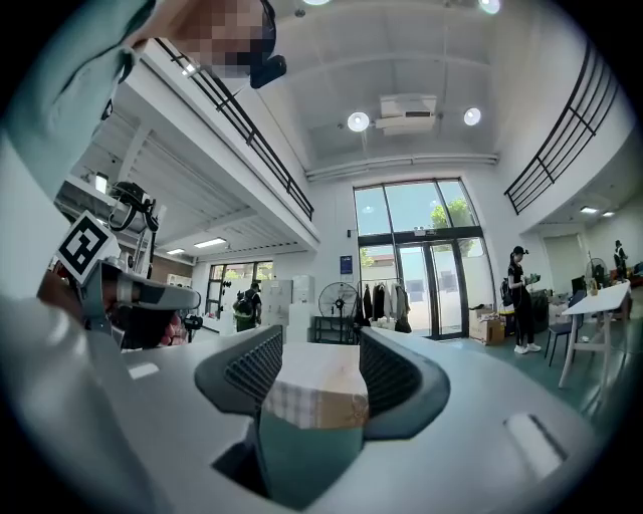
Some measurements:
**Question:** What's the distance to the table at (315, 387) from the camera position?
a: 2.6 feet
b: 1.6 feet
c: 1.0 feet
**Answer:** b: 1.6 feet

**Question:** Camera-to-pixel (430, 152) range?
a: 11.3 feet
b: 20.9 feet
c: 38.5 feet
**Answer:** a: 11.3 feet

**Question:** How far is pixel (347, 124) located from the table at (315, 387)?
a: 17.0 feet
b: 9.6 feet
c: 3.1 feet
d: 5.4 feet
**Answer:** a: 17.0 feet

**Question:** What distance separates pixel (297, 315) from the camera?
a: 10.1 feet
b: 3.7 feet
c: 6.1 feet
d: 2.2 feet
**Answer:** a: 10.1 feet

**Question:** Along the viewing direction, how far away is pixel (450, 163)?
a: 10.8 feet
b: 6.0 feet
**Answer:** a: 10.8 feet

**Question:** Along the viewing direction, how far away is pixel (347, 124)?
a: 2.1 feet
b: 3.7 feet
c: 11.4 feet
d: 6.5 feet
**Answer:** c: 11.4 feet

**Question:** Distance of pixel (384, 143) from the lens?
a: 12.8 feet
b: 25.5 feet
**Answer:** a: 12.8 feet

**Question:** distance from pixel (430, 152) to pixel (253, 279)?
a: 2.7 feet
b: 22.3 feet
c: 5.5 feet
d: 11.1 feet
**Answer:** b: 22.3 feet

